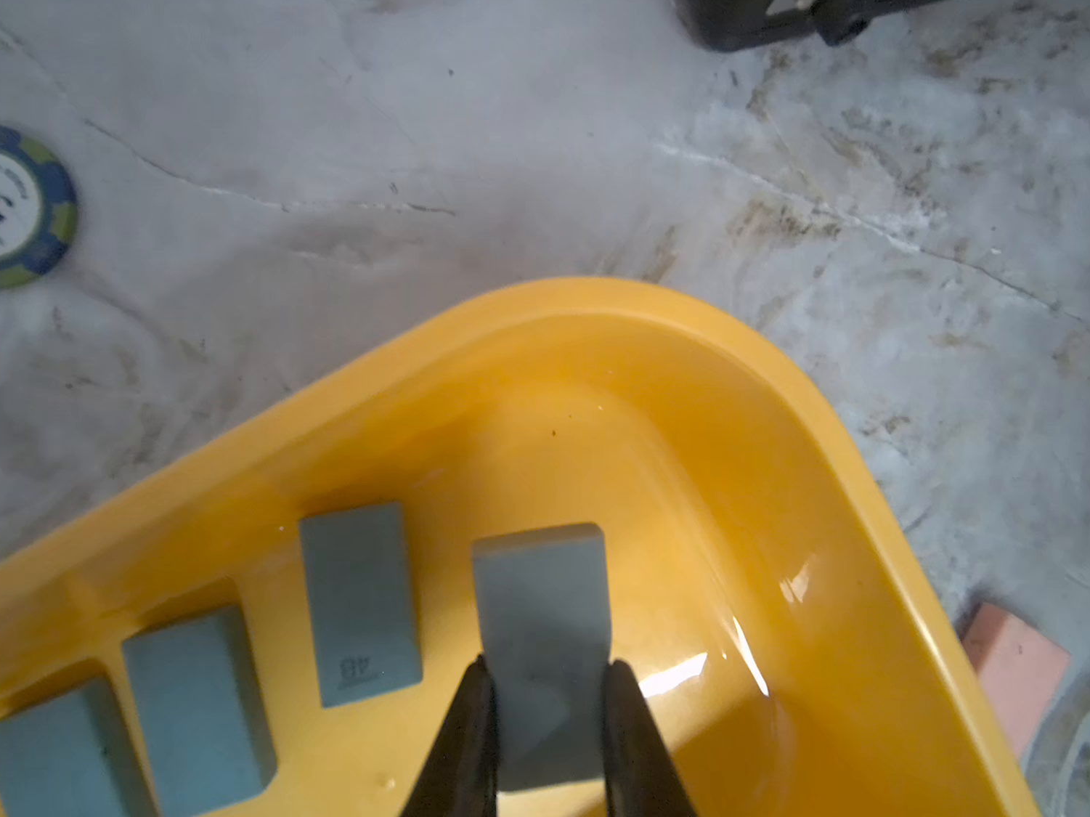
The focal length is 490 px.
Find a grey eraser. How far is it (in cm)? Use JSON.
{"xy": [537, 572], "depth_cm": 8.6}
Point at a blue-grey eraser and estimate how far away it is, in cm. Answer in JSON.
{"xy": [198, 699], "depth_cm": 11.9}
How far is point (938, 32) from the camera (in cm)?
15.0
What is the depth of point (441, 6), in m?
0.137
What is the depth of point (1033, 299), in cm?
15.3
